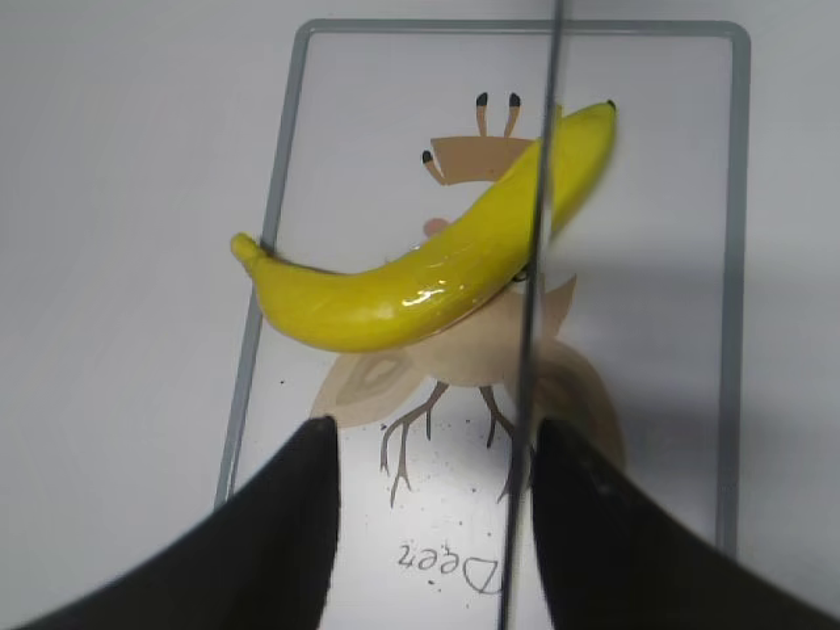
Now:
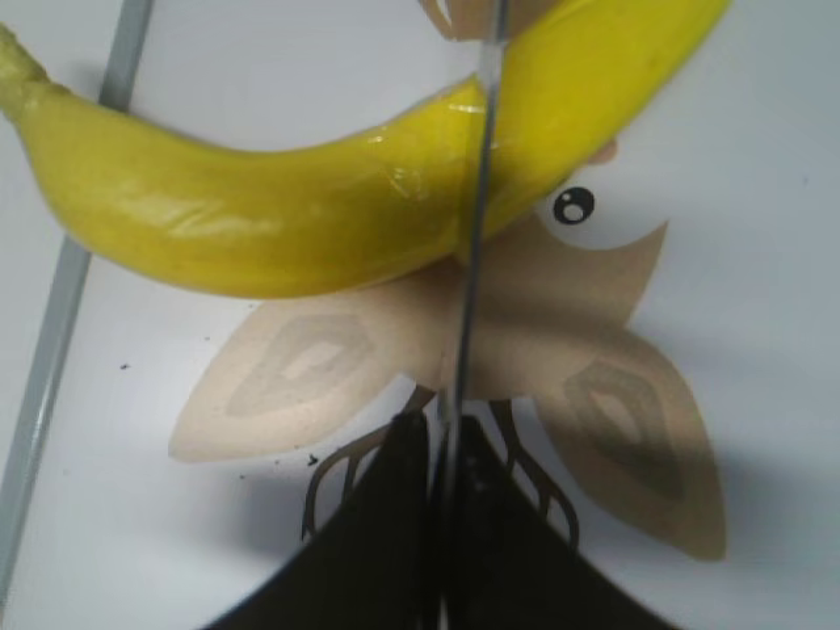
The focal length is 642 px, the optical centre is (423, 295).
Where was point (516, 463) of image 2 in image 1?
[497, 421]
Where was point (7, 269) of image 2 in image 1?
[221, 336]
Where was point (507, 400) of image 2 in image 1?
[489, 386]
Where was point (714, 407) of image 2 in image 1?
[613, 381]
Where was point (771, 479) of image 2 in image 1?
[653, 422]
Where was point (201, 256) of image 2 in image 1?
[316, 318]
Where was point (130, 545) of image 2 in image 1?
hidden
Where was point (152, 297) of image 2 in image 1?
[294, 344]
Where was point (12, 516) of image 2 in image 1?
[231, 466]
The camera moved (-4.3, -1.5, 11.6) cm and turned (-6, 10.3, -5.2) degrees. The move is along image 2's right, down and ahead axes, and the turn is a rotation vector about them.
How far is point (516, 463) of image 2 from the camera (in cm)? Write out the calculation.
Match in image 1: (497, 421)
Lens distortion: small
Corrected for the turn = (497, 421) rotated by (6, -10.3, 5.2) degrees = (373, 353)
Shift in x = 373 - 516 = -143 px
Pixels from centre = 373 - 423 = -50 px
Depth = (focal length * move right - pixels from centre * move ahead) / shift = (642 * (-4.3) - (-50) * 11.6) / (-143) = (-2760.6 - (-580)) / (-143) = -2180.6 / (-143) = 15.2 cm
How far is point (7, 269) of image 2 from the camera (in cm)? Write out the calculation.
Match in image 1: (221, 336)
Lens distortion: small
Corrected for the turn = (221, 336) rotated by (6, -10.3, 5.2) degrees = (85, 244)
Shift in x = 85 - 7 = 78 px
Pixels from centre = 85 - 423 = -338 px
Depth = (focal length * move right - pixels from centre * move ahead) / shift = (642 * (-4.3) - (-338) * 11.6) / 78 = (-2760.6 - (-3920.8)) / 78 = 1160.2 / 78 = 14.9 cm
